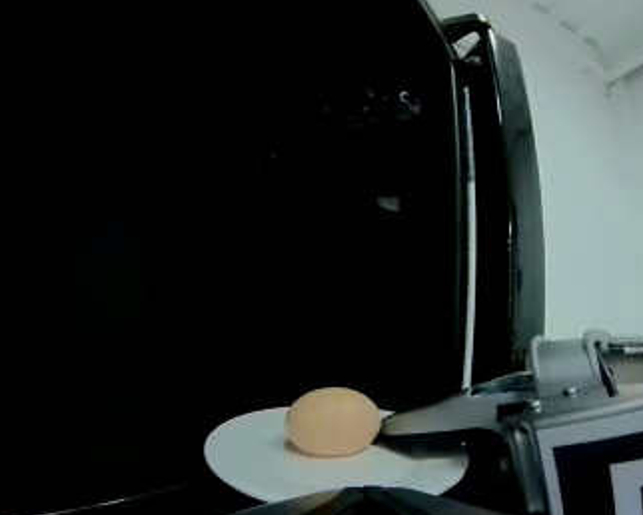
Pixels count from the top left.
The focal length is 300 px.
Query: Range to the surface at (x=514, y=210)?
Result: 7.9 inches
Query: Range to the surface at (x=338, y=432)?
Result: 5.8 inches
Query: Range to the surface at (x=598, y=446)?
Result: 2.5 inches
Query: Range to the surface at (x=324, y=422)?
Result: 5.9 inches
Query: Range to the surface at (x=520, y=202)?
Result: 7.9 inches
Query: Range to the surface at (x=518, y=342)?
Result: 7.0 inches
